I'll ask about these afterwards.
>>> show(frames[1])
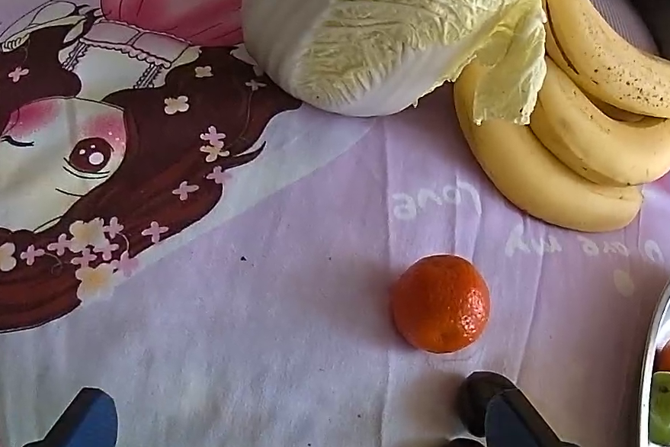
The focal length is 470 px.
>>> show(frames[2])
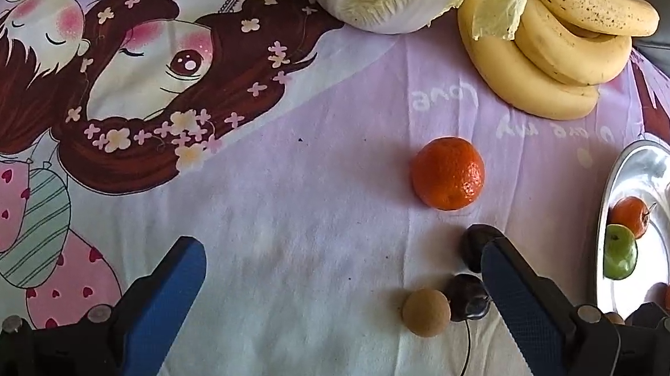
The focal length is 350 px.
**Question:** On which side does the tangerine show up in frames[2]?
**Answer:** right

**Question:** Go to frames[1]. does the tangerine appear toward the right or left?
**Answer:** right

